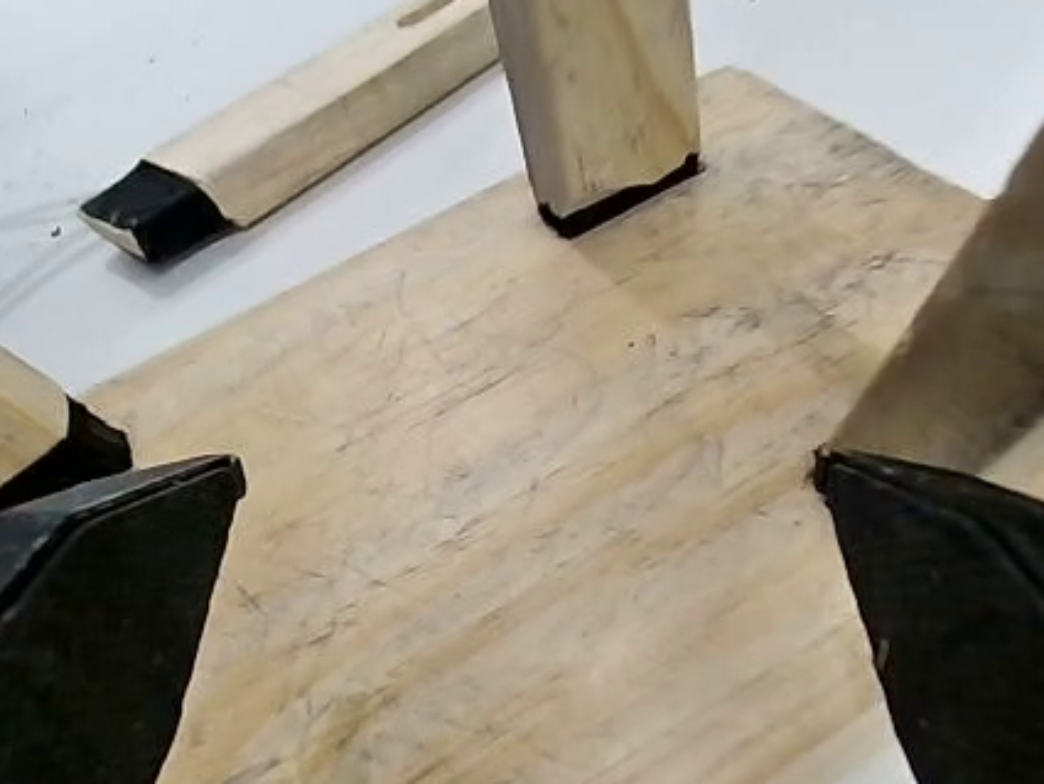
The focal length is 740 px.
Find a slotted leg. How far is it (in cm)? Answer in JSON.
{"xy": [310, 116], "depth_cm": 22.3}
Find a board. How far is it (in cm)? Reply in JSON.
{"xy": [568, 559], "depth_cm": 12.3}
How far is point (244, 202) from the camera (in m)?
0.227
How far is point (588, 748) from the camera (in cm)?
10.5
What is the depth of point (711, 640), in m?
0.111
